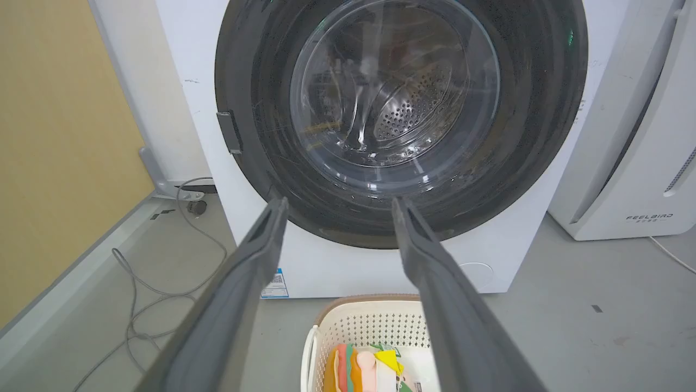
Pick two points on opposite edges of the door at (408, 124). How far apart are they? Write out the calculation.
Actual size ~ 48.3 cm
Edge pixels: (219, 124), (571, 124)
Apparent size = 571 - 219 = 352 px
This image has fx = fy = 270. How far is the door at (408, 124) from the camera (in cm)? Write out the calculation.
Depth = focal length * actual size / apparent size = 270 * 48.3 / 352 = 37.0 cm
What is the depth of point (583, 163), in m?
0.718
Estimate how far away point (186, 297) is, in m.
0.707
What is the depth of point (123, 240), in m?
0.906
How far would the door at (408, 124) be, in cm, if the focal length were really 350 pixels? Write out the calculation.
Depth = focal length * actual size / apparent size = 350 * 48.3 / 352 = 48.0 cm
